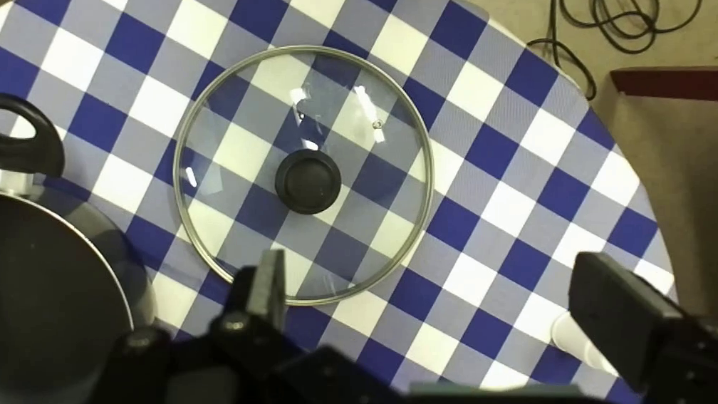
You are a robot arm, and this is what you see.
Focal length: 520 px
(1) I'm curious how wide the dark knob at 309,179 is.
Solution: 5.8 cm
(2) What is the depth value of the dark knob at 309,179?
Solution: 46.1 cm
